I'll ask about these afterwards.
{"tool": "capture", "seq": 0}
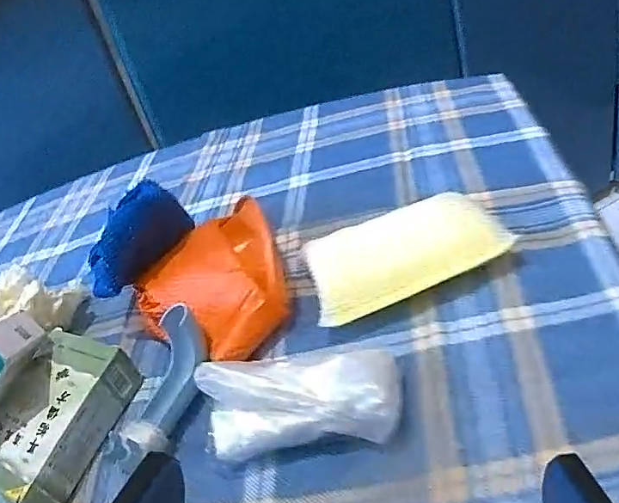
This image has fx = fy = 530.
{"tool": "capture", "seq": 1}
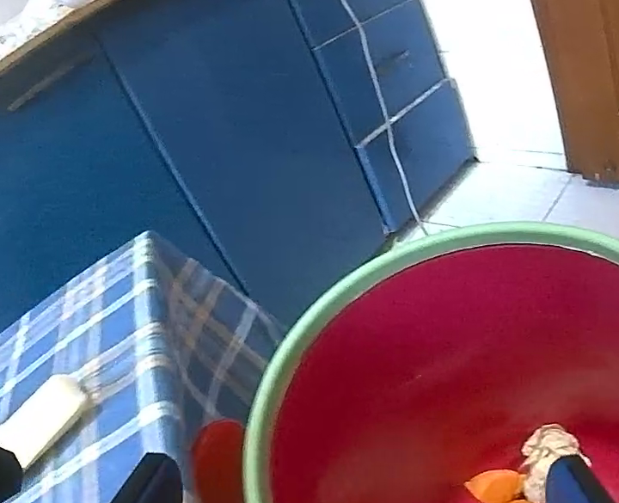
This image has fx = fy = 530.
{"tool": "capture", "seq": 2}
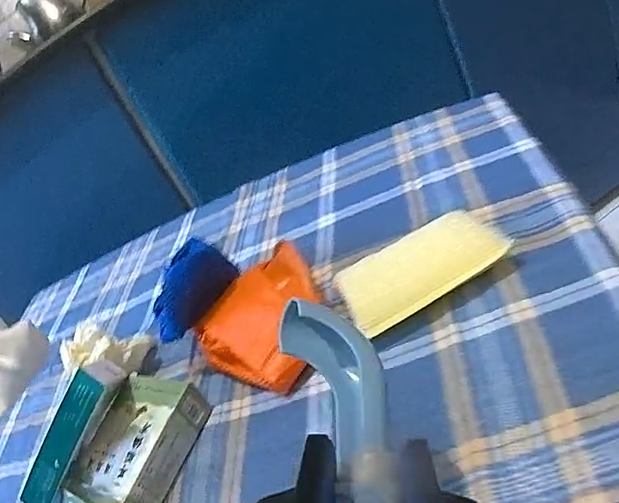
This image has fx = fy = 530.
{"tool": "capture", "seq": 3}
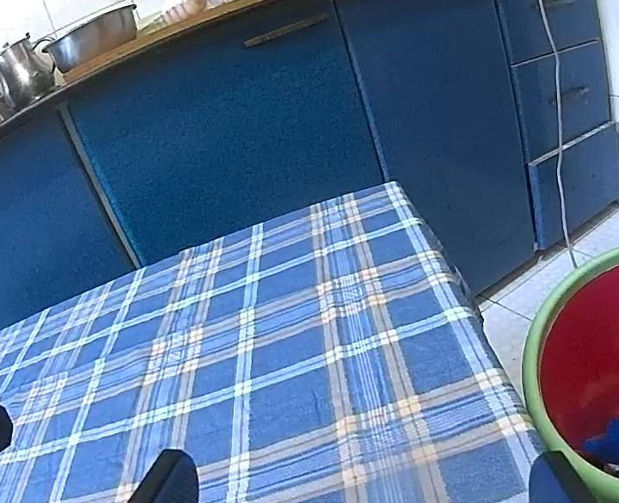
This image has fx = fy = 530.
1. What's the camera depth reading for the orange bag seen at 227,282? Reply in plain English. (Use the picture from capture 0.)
Roughly 23.3 centimeters from the viewpoint.
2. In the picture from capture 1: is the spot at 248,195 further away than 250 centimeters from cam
nope
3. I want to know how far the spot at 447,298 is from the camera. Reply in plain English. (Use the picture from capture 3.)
Looks like 35.9 centimeters.
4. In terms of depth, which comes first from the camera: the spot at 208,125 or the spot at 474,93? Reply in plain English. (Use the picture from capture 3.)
Closer: the spot at 208,125
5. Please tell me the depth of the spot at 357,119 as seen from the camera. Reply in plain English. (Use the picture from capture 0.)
The depth is 39.0 centimeters.
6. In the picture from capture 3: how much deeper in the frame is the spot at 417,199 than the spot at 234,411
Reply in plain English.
Approximately 69.4 centimeters.
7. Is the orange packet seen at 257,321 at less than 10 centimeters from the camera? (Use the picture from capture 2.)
nope
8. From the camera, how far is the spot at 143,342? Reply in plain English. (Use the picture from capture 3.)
Estimated at 46.2 centimeters.
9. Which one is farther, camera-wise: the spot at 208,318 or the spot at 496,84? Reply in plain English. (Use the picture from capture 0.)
the spot at 496,84
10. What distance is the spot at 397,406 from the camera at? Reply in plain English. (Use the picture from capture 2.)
The camera is 22.5 centimeters from the spot at 397,406.
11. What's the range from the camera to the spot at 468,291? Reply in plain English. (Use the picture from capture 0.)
The camera is 22.0 centimeters from the spot at 468,291.
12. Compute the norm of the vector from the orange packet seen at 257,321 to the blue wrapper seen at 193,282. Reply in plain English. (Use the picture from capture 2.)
Approximately 4.5 centimeters.
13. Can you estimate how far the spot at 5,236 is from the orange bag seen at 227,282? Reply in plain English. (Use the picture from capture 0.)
It's about 34.2 centimeters.
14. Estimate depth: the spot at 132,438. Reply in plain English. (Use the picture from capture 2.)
25.4 centimeters or so.
